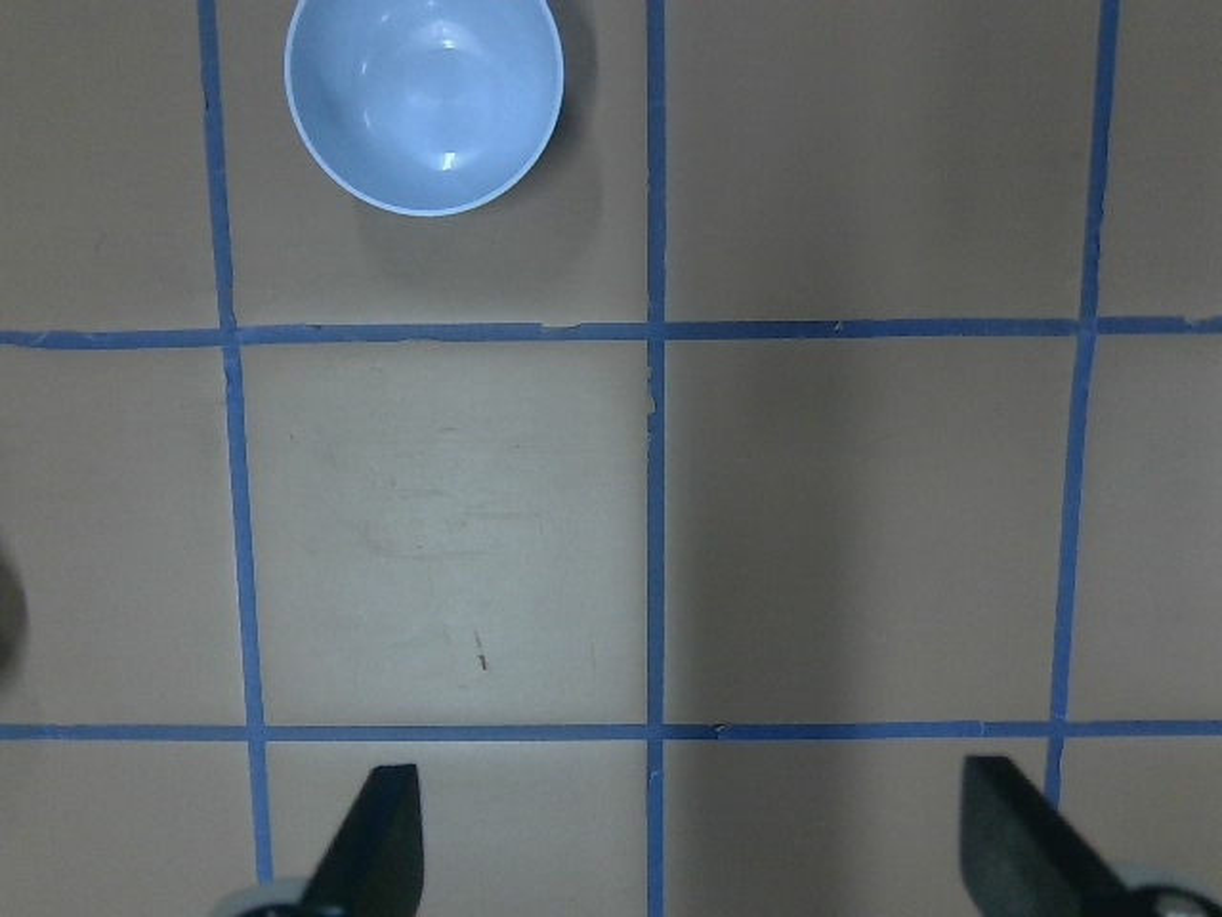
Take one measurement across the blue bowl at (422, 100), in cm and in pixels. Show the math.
Real span ≈ 13.0 cm
Edges: (291, 107), (558, 107)
Span in pixels = 558 - 291 = 267 px
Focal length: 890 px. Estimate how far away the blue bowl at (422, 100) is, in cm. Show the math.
Distance from the camera = focal length × real span / span in pixels = 890 × 13.0 / 267 = 43.3 cm
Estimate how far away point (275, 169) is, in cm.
48.9
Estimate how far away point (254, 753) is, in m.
0.541
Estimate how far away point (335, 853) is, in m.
0.117
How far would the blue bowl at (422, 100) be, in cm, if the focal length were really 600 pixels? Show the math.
Distance from the camera = focal length × real span / span in pixels = 600 × 13.0 / 267 = 29.2 cm
